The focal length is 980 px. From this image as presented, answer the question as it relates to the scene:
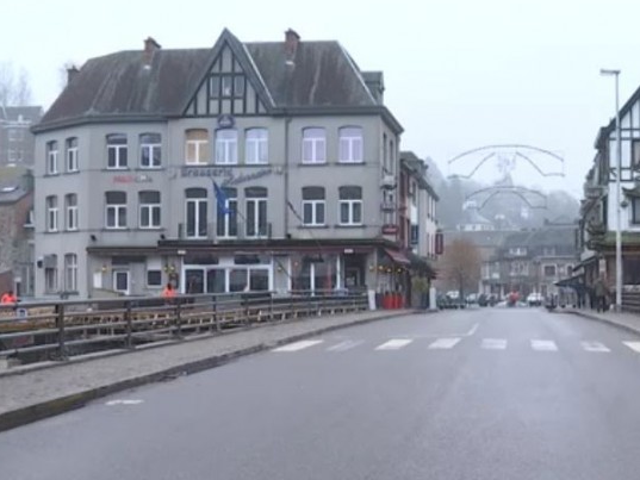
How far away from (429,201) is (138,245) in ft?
99.0

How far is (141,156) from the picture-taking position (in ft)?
170

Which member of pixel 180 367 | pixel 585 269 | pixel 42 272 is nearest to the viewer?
pixel 180 367

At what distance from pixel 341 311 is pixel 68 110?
73.6 feet

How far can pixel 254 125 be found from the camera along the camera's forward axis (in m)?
49.9

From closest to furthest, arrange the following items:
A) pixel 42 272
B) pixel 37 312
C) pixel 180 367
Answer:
pixel 180 367 < pixel 37 312 < pixel 42 272

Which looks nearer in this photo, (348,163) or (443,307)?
(348,163)

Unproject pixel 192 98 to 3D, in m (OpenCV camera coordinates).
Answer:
(-6.48, -7.22, 50.28)

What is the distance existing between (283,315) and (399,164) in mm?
27071

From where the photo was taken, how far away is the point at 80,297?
2031 inches

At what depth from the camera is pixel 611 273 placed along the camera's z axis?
5248 cm

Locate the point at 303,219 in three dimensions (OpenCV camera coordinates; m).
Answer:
(-0.83, -1.02, 49.23)

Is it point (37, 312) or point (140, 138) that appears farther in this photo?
point (140, 138)

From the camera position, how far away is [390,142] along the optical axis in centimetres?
5279

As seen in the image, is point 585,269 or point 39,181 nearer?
point 39,181

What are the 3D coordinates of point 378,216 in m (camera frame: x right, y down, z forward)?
(2.91, -1.19, 48.79)

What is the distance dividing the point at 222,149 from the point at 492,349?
32.7m

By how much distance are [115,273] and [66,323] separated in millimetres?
32998

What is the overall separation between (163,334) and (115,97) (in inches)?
1304

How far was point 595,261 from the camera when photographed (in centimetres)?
5839

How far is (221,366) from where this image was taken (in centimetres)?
1714

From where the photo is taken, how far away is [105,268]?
51722 millimetres

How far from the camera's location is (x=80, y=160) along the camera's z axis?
5249cm
